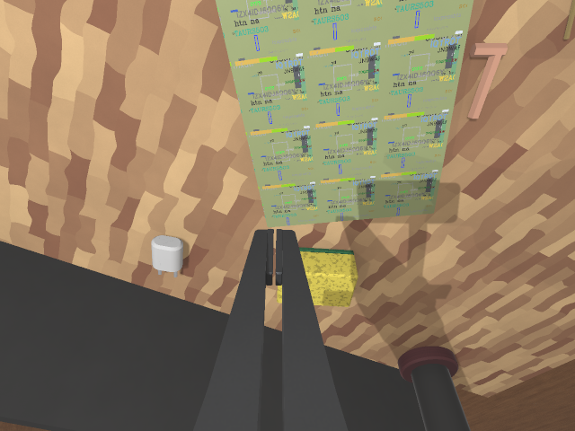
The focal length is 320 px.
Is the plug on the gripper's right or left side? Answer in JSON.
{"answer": "left"}
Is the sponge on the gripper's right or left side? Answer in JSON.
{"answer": "right"}
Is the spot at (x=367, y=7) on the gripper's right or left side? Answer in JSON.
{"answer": "right"}
